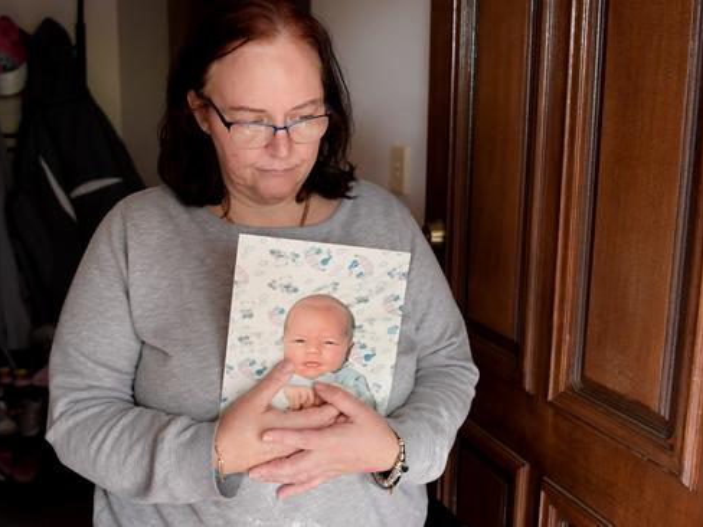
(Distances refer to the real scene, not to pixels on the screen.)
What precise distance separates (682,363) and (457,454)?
61 cm

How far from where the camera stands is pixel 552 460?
1.08 meters

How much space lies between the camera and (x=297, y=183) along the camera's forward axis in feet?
2.96

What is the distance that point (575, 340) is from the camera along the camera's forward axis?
1.02 meters

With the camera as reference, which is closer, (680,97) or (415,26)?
(680,97)

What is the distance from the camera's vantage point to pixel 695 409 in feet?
2.67

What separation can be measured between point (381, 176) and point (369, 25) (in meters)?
0.35

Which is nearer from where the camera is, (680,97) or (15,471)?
(680,97)

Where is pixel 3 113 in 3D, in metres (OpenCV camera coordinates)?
(-1.24, -0.54, 2.53)

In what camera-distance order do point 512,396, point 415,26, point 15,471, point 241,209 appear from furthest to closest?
point 15,471
point 415,26
point 512,396
point 241,209

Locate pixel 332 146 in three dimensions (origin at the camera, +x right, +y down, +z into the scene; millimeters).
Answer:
(-28, -166, 1019)

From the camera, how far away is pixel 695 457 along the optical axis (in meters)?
0.82

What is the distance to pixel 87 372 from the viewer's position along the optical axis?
0.85 metres

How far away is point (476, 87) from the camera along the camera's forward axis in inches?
48.0

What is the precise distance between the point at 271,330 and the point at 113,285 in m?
0.23

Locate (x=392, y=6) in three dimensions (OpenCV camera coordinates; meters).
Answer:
(0.09, -0.54, 1.53)

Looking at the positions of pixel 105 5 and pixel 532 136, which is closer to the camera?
pixel 532 136

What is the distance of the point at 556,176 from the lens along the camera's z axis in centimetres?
101

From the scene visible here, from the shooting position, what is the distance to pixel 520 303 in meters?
1.14

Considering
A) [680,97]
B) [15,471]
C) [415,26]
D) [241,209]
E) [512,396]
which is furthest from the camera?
[15,471]

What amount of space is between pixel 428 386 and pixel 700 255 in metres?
0.36

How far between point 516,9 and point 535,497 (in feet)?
2.46

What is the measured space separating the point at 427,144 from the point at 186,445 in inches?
31.9
